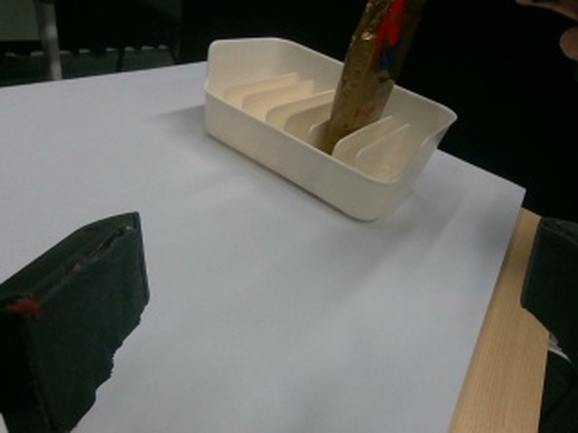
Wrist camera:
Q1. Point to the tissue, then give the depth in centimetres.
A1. I can't answer that: there isn't a tissue in the photo.

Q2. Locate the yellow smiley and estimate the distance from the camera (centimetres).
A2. I don't see the yellow smiley anywhere in the frame.

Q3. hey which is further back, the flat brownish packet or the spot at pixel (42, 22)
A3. the spot at pixel (42, 22)

